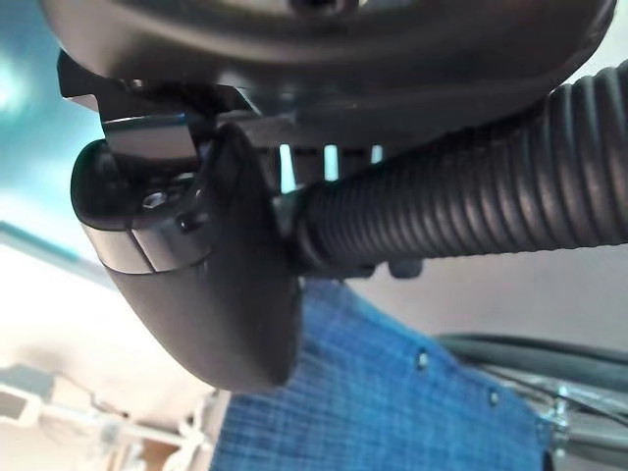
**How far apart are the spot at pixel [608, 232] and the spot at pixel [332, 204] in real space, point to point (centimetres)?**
Around 5.4 centimetres, point to point.

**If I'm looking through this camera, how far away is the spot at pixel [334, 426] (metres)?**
0.162 metres from the camera.

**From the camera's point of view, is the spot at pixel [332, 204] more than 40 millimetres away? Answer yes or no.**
Yes.

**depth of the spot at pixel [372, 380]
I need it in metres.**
It's 0.184 metres away.

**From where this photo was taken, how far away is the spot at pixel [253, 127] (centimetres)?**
Depth: 7.0 centimetres.

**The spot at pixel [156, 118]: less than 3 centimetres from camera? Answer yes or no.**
No.

